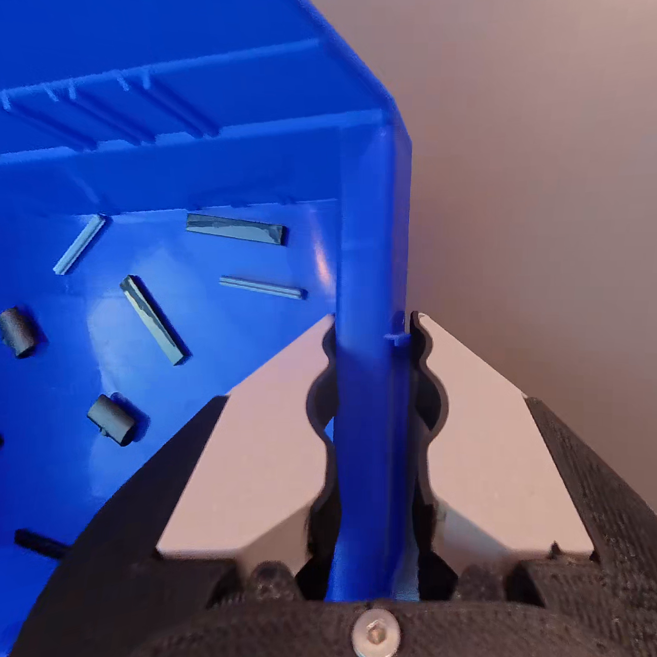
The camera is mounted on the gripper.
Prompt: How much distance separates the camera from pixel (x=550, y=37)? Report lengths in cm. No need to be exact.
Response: 14 cm

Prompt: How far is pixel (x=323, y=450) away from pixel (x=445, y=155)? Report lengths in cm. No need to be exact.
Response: 13 cm

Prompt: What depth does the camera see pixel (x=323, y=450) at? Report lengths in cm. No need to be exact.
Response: 8 cm

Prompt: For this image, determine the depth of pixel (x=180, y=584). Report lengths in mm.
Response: 60 mm

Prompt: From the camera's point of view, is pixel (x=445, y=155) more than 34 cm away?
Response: No

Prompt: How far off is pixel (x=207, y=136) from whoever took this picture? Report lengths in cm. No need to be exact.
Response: 13 cm

